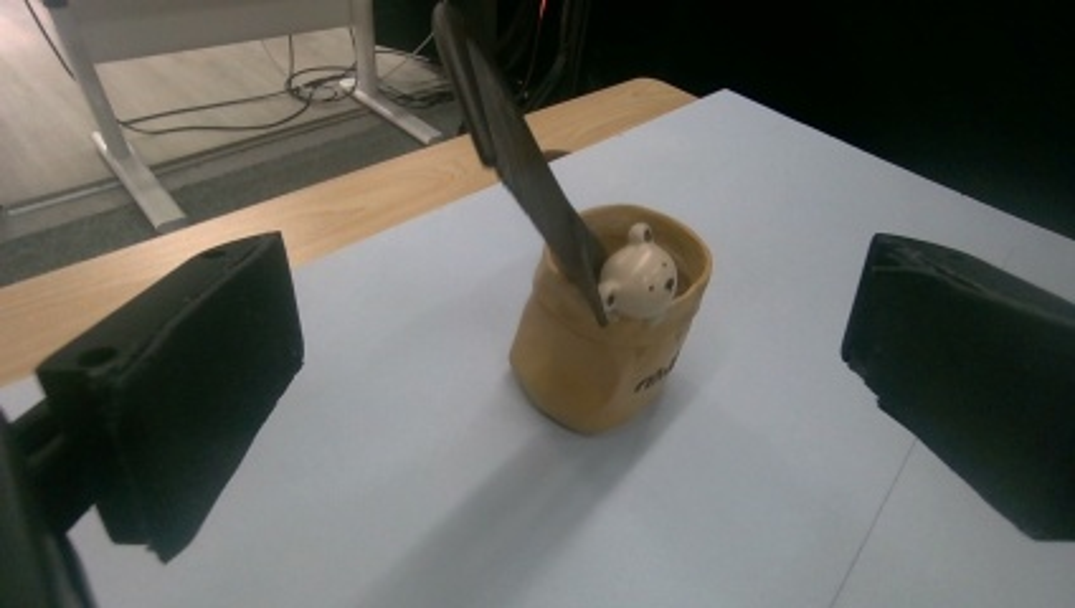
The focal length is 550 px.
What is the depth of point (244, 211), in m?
0.377
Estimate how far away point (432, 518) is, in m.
0.219
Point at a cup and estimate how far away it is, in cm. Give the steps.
Location: (592, 371)
Endpoints: (534, 287), (681, 348)
Size in pixels = √((681 - 534)² + (348 - 287)²) = 159 px
True size ≈ 7.0 cm
Distance = focal length · true size / size in pixels = 550 · 7.0 / 159 = 24.2 cm
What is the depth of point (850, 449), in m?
0.270
